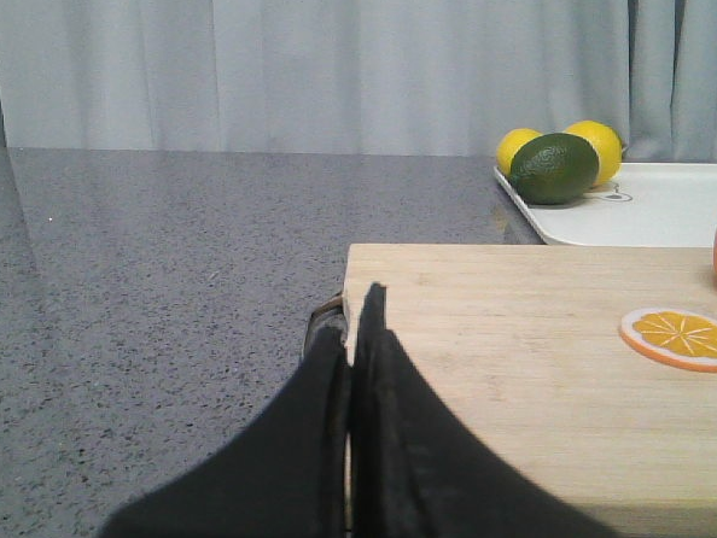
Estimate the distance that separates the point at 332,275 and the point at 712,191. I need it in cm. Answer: 42.9
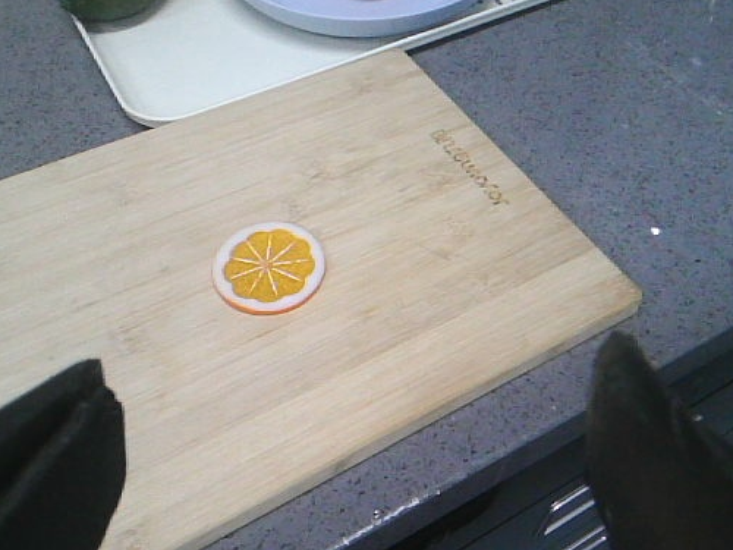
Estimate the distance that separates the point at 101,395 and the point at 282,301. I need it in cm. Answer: 25.5
